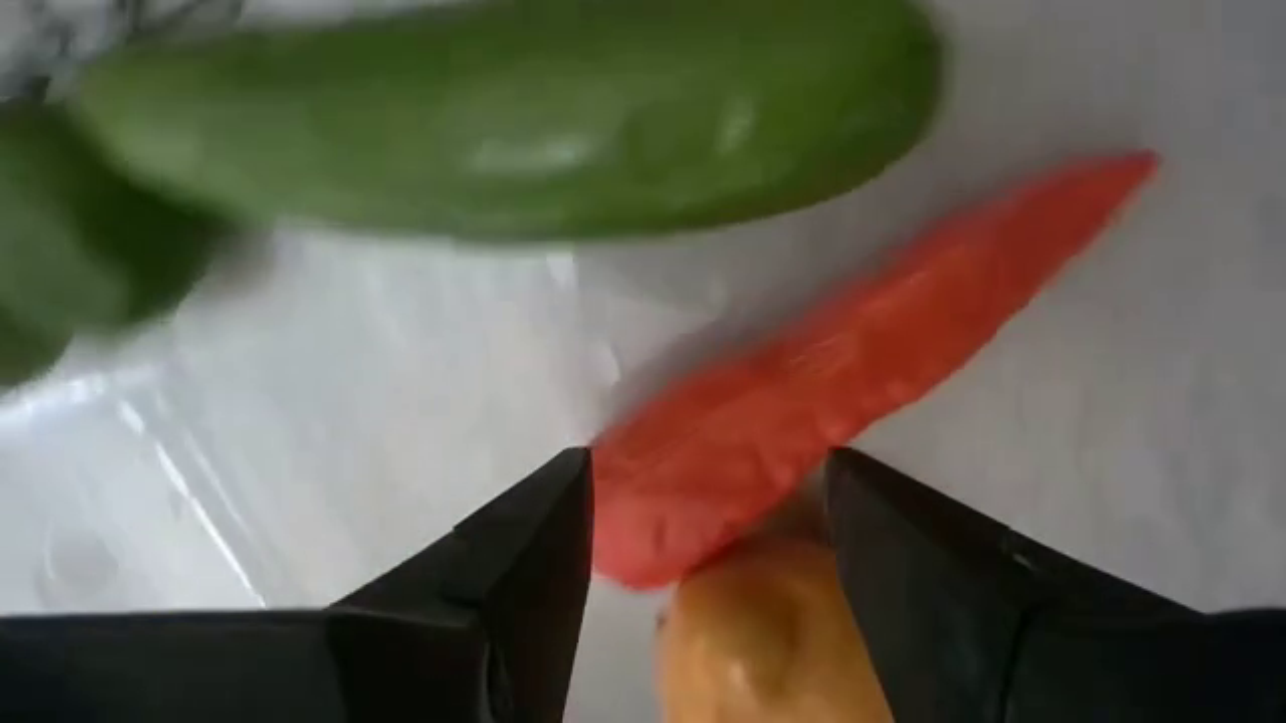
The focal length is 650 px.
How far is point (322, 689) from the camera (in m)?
0.036
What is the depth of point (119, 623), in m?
0.035
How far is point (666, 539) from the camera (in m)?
0.149
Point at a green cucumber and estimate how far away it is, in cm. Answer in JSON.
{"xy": [493, 119], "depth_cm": 11.0}
